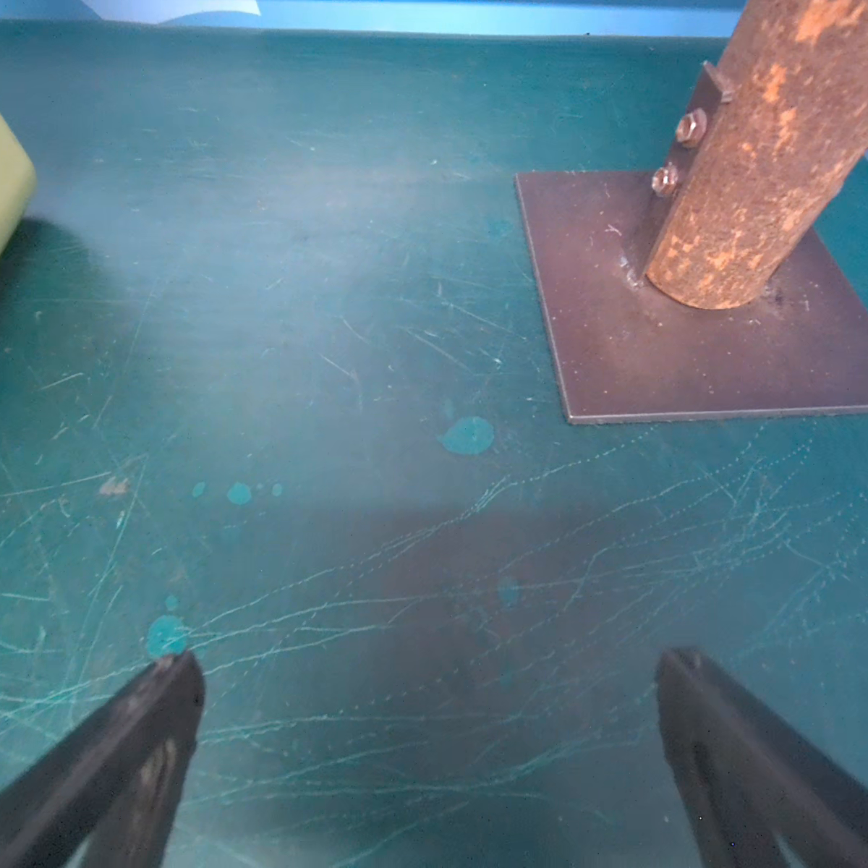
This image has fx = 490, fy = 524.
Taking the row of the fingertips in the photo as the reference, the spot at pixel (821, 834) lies below it.
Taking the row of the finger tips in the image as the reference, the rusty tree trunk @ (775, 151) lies above it.
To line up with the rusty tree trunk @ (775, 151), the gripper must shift right.
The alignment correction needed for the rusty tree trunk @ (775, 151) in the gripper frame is 12.3cm right and 9.1cm up.
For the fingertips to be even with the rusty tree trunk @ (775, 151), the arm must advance 13.6cm.
